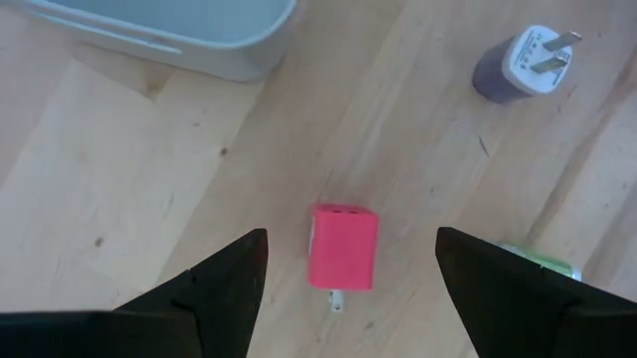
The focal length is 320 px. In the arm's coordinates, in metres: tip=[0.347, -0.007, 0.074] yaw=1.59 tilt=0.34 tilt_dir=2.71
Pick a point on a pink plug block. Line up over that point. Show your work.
Pink plug block: at (343, 247)
Going straight down, the gripper lands at: (326, 216)
Error right in the picture ≈ 0.009 m
Error up in the picture ≈ -0.015 m
Picture right, in the arm's axes = (cos(yaw), sin(yaw)) = (cos(1.59), sin(1.59)) = (-0.019, 1.000)
Picture up, in the arm's axes = (-sin(yaw), cos(yaw)) = (-1.000, -0.019)
Move = error right × picture right + error up × picture up = 0.009 × (-0.019, 1.000) + (-0.015) × (-1.000, -0.019) = (0.015, 0.009) m
Target = tip + move = (0.347, -0.007) + (0.015, 0.009) = (0.362, 0.002) m
Distance to move = √(0.015² + 0.009²) = 0.017 m
Lined up before moving (within 0.02 m)? 0.017 < 0.02, so yes
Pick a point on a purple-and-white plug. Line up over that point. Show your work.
Purple-and-white plug: at (523, 64)
Going straight down, the gripper lands at: (326, 216)
Error right in the picture ≈ 0.097 m
Error up in the picture ≈ 0.075 m
Picture right, in the arm's axes = (cos(yaw), sin(yaw)) = (cos(1.59), sin(1.59)) = (-0.019, 1.000)
Picture up, in the arm's axes = (-sin(yaw), cos(yaw)) = (-1.000, -0.019)
Move = error right × picture right + error up × picture up = 0.097 × (-0.019, 1.000) + 0.075 × (-1.000, -0.019) = (-0.077, 0.096) m
Target = tip + move = (0.347, -0.007) + (-0.077, 0.096) = (0.270, 0.089) m
Distance to move = √((-0.077)² + 0.096²) = 0.123 m
Lined up before moving (within 0.02 m)? 0.123 ≥ 0.02, so no
